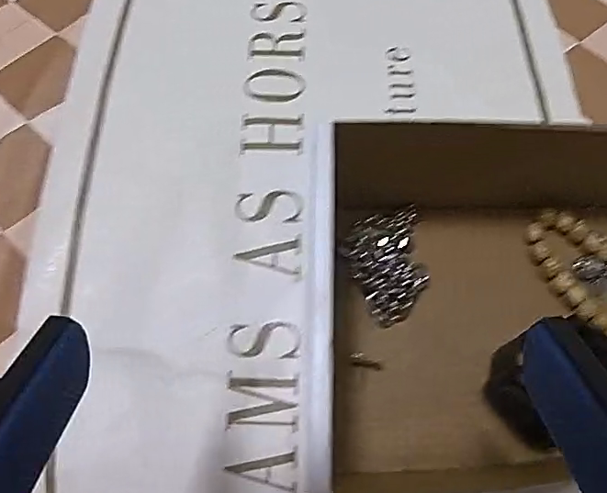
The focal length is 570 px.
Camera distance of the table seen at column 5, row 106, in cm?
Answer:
26.7
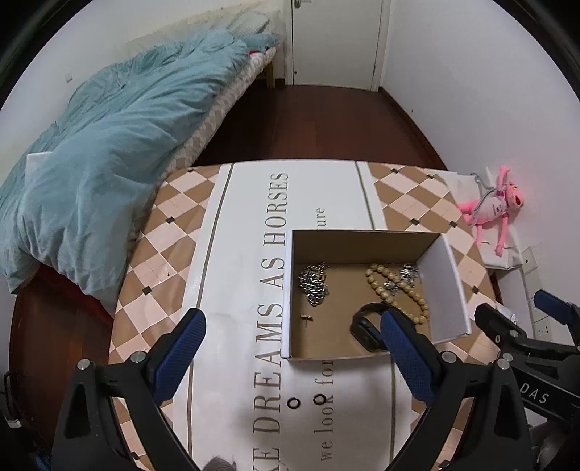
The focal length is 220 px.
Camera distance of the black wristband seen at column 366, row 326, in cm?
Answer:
20.1
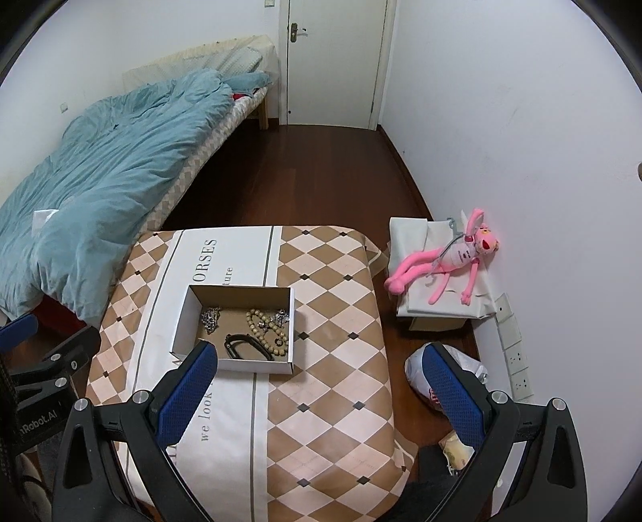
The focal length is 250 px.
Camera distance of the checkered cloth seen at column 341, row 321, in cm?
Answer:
42.3
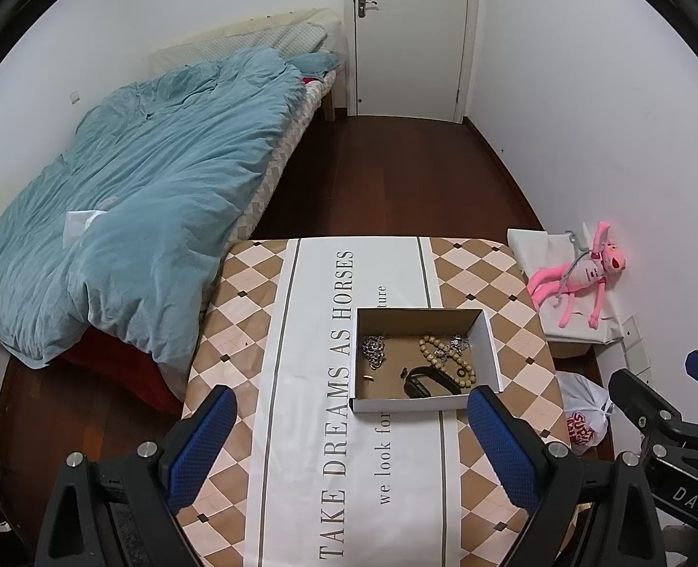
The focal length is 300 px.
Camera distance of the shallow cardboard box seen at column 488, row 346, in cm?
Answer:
34.2
